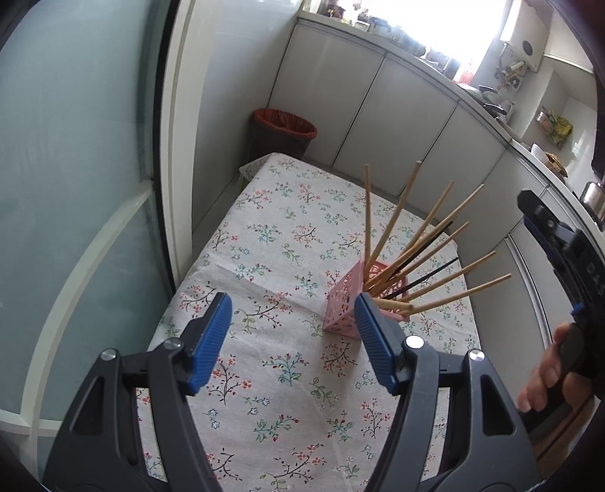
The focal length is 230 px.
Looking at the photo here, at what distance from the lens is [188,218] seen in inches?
12.82

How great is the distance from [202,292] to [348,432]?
0.265 meters

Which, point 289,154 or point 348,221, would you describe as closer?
point 348,221

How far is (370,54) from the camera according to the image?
69.5 cm

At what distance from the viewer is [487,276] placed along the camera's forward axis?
2.553 feet

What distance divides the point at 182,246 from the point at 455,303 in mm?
570

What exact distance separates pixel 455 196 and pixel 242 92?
3.843 feet

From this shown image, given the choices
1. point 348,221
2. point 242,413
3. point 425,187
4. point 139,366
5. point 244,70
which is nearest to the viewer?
point 139,366

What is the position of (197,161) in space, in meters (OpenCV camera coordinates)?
(-0.241, -0.196, 0.535)

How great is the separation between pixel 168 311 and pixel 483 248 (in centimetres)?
124.4

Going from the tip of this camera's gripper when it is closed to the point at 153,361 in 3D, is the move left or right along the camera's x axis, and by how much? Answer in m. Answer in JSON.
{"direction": "left", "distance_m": 0.047}

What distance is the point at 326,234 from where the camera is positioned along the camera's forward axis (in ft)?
1.399

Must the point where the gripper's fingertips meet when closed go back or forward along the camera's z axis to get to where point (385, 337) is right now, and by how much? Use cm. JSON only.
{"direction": "back", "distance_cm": 5.2}

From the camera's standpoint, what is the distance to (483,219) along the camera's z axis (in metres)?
0.891

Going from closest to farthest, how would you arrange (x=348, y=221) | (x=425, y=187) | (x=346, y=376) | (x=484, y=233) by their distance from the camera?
(x=346, y=376), (x=348, y=221), (x=484, y=233), (x=425, y=187)

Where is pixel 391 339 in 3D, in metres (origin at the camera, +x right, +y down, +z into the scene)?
(0.038, 0.038, 0.077)

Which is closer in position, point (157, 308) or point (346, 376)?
point (346, 376)

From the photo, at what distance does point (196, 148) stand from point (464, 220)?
1.327 metres

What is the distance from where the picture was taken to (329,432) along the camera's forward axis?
0.205m

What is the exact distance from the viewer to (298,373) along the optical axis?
0.827ft

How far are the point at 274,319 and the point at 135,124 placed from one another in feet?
0.896

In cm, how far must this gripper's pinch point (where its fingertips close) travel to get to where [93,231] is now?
17.0

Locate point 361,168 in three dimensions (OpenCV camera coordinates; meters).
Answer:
(0.345, -0.351, 1.091)

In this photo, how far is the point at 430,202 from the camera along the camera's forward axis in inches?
44.25

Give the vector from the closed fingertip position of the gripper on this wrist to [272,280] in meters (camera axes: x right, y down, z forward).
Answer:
(-0.028, 0.025, 0.198)

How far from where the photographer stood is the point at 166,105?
0.496 ft
